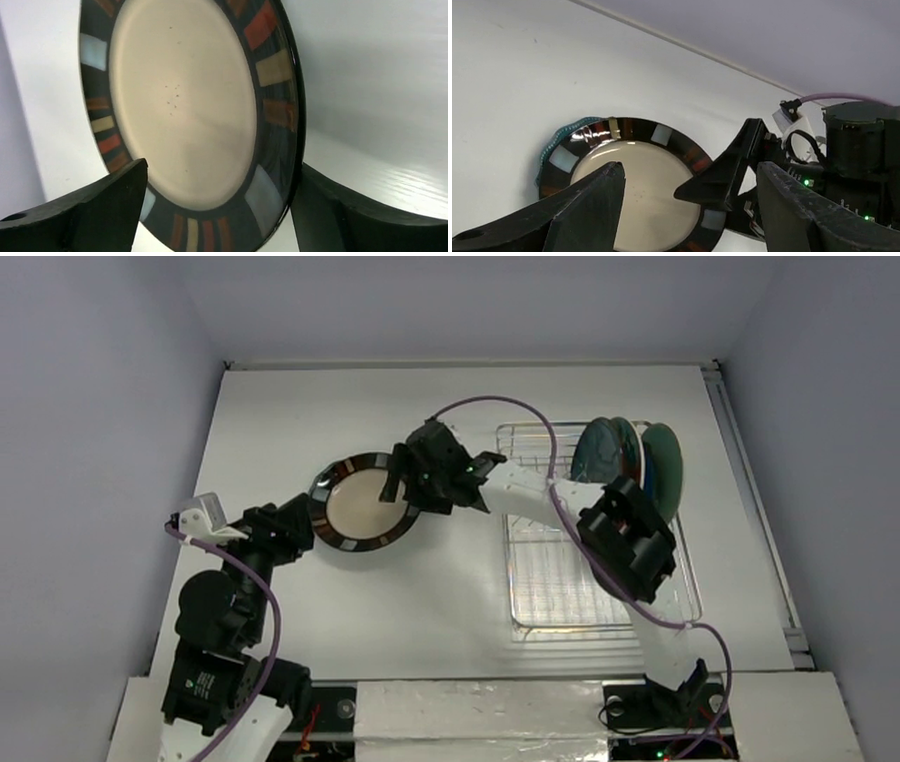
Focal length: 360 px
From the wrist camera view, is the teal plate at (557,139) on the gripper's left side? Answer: yes
